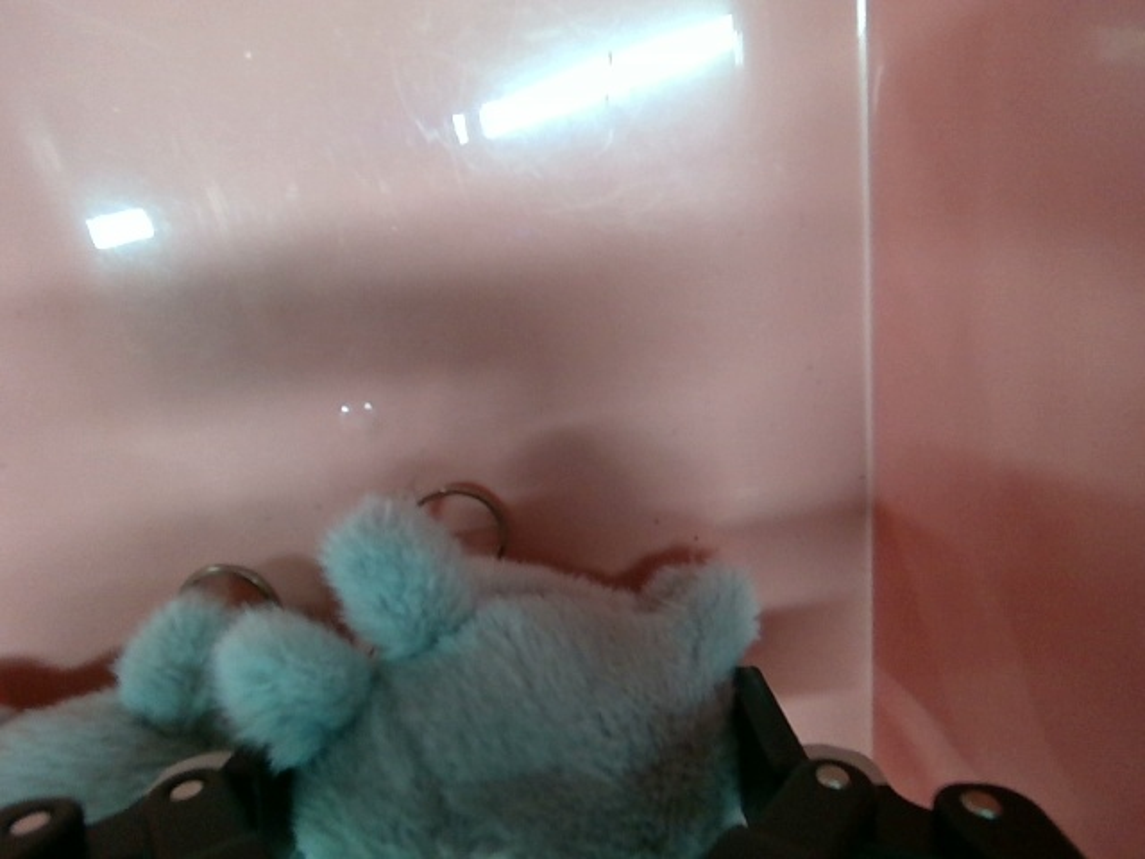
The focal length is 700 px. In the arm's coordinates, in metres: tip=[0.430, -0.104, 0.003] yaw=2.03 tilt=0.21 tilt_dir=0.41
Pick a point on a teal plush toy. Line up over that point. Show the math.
Teal plush toy: pixel (514, 707)
Where the gripper would land: (533, 660)
Error right in the picture ≈ 0.000 m
Error up in the picture ≈ 0.027 m, ignoring height (the point only appears below the landing spot because of the viewpoint)
Picture right, in the arm's axes = (cos(yaw), sin(yaw)) = (cos(2.03), sin(2.03)) = (-0.443, 0.896)
Picture up, in the arm's axes = (-sin(yaw), cos(yaw)) = (-0.896, -0.443)
Move = error right × picture right + error up × picture up = 0.000 × (-0.443, 0.896) + 0.027 × (-0.896, -0.443) = (-0.024, -0.012) m
Target = tip + move = (0.430, -0.104) + (-0.024, -0.012) = (0.406, -0.116) m
Length of the move = √((-0.024)² + (-0.012)²) = 0.027 m
Lined up already (within 0.02 m)? 0.027 ≥ 0.02, so no
